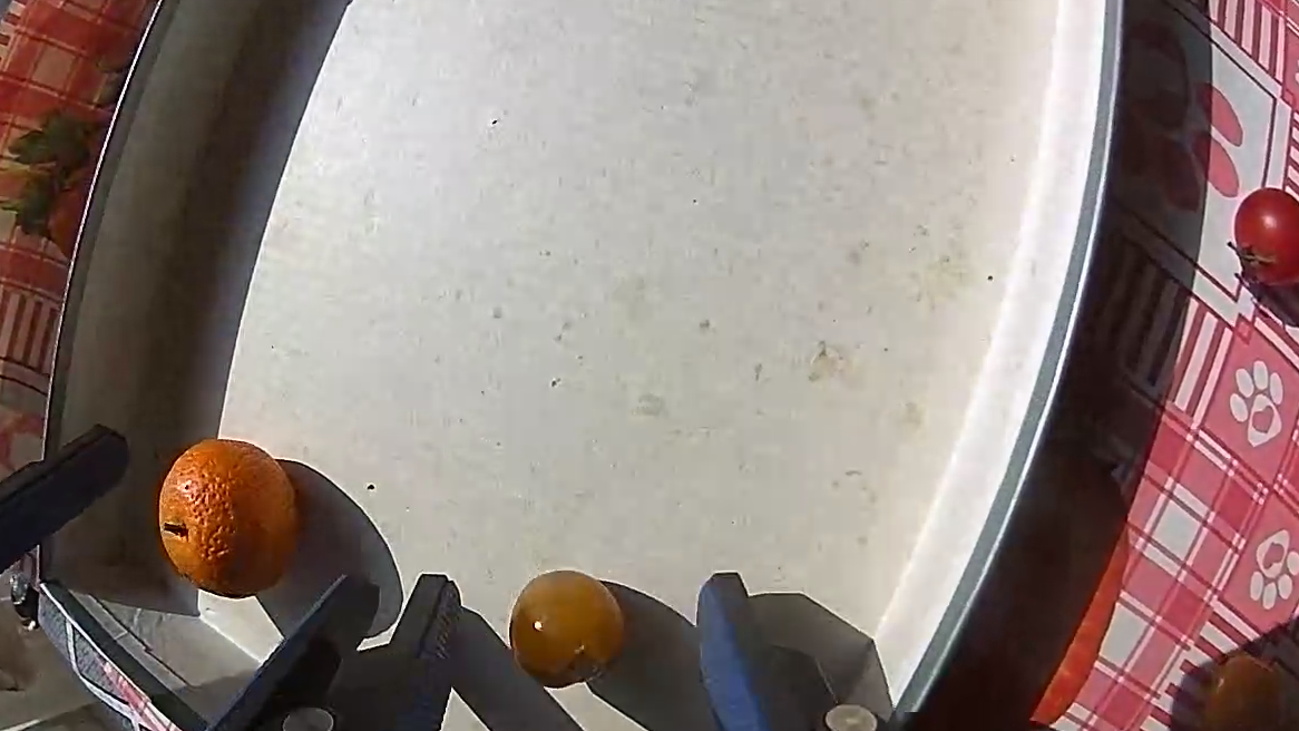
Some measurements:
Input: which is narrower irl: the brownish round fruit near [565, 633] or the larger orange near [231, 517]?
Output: The brownish round fruit
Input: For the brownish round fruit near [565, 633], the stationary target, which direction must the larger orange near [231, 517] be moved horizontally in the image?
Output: Right
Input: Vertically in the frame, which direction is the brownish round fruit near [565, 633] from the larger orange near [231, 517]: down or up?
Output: Down
